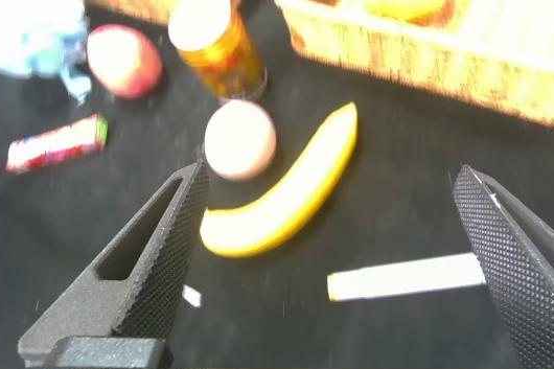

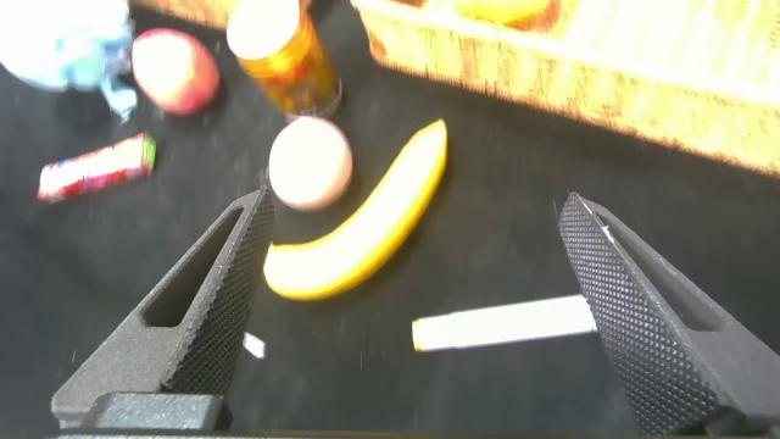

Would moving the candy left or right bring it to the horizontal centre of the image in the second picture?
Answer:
Right.
